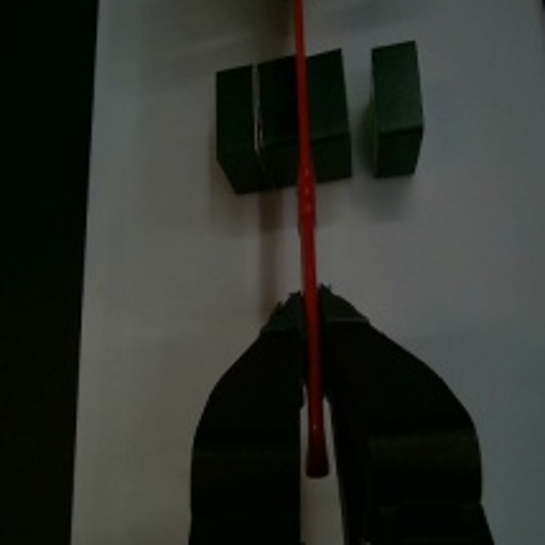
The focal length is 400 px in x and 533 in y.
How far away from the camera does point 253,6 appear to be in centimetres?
27.1

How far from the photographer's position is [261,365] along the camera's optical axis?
0.10 m

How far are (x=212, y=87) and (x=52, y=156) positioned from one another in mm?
114

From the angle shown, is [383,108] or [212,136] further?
[212,136]

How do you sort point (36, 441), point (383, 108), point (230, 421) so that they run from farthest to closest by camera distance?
point (36, 441) > point (383, 108) > point (230, 421)

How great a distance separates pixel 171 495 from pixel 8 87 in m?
0.24

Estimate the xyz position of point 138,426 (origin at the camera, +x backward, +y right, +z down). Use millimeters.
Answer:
(-223, -74, 64)

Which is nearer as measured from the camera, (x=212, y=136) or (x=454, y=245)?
(x=454, y=245)

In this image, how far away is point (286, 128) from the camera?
0.21m

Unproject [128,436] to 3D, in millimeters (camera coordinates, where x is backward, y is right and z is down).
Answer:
(-223, -80, 68)

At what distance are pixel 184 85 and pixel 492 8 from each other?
19.7 cm

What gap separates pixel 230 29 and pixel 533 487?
0.870 feet

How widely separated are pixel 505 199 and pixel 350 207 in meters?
0.09

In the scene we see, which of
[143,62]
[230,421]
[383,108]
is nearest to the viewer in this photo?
[230,421]

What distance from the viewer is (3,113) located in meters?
0.29

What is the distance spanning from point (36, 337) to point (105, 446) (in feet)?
0.23

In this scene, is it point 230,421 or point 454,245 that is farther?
point 454,245

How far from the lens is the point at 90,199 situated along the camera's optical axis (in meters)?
0.26

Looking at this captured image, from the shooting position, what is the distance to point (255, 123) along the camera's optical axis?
21.1 centimetres

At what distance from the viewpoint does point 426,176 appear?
224mm

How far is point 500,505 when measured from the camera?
184 millimetres

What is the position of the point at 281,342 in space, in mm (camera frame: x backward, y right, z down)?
(-106, 2, 14)

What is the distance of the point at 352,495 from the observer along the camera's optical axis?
10.4 centimetres
